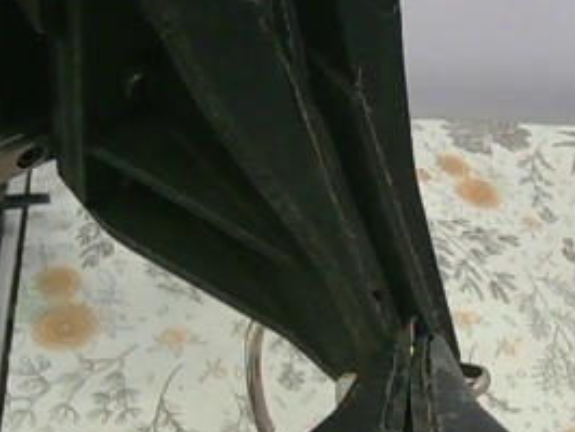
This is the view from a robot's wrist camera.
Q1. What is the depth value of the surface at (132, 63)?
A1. 153 millimeters

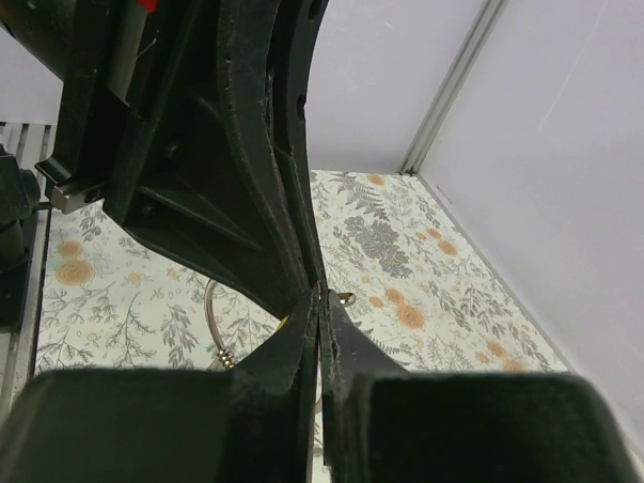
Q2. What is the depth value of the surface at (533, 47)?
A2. 718 millimeters

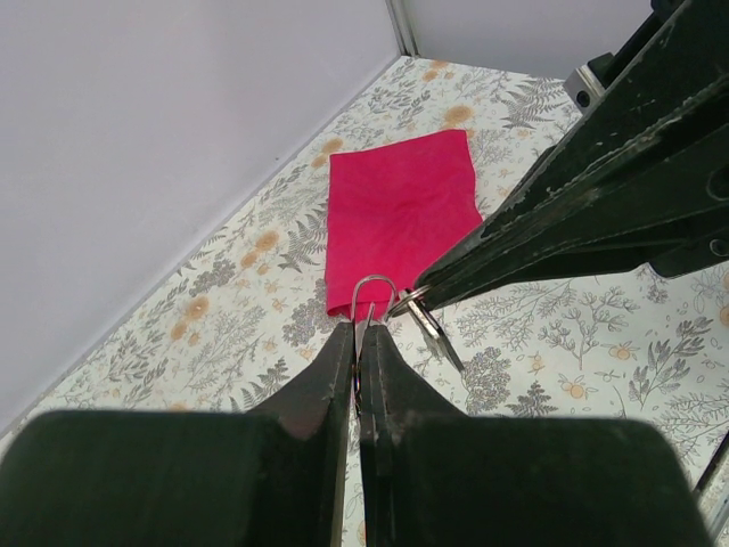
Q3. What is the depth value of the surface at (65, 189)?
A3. 601 millimeters

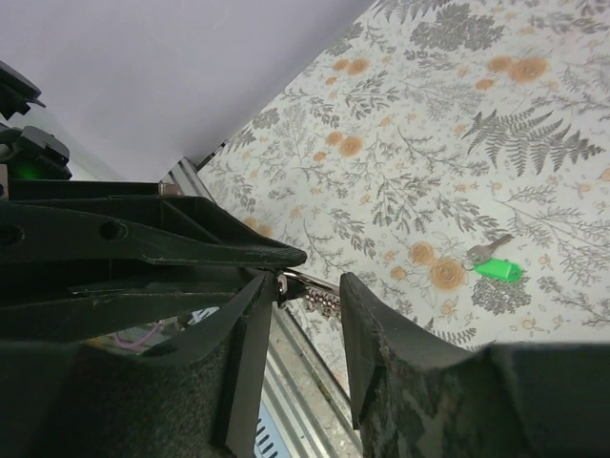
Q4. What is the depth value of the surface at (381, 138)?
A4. 571 millimeters

